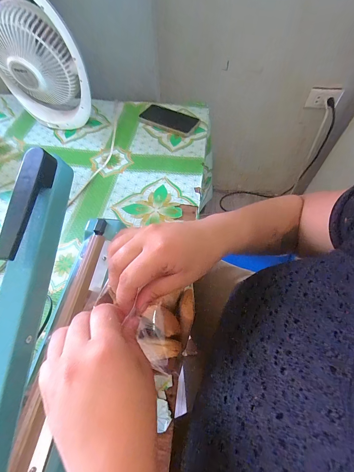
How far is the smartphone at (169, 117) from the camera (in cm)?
67.0
